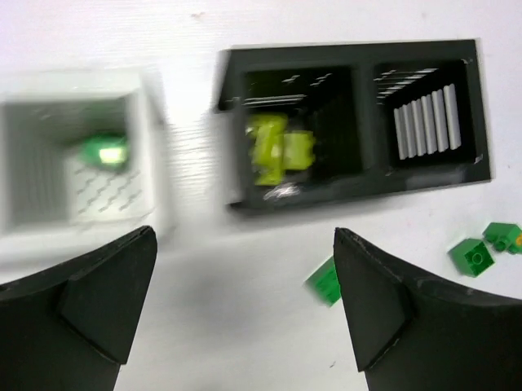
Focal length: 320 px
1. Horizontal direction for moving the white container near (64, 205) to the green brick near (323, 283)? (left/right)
right
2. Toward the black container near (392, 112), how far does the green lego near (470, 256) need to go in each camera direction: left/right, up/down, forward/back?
left by 10.6 cm, up by 15.2 cm and back by 4.0 cm
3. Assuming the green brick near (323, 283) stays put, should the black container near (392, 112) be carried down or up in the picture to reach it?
down
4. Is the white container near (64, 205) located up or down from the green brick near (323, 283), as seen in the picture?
up
